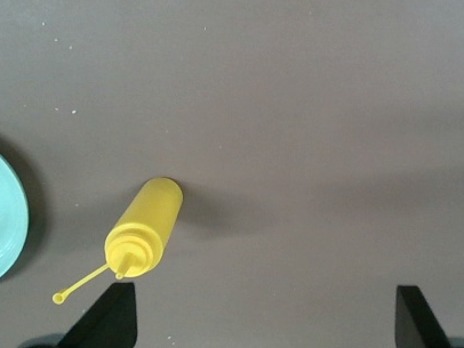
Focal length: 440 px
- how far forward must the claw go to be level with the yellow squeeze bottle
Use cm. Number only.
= 19.6
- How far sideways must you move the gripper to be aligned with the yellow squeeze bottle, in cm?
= 12.0 left
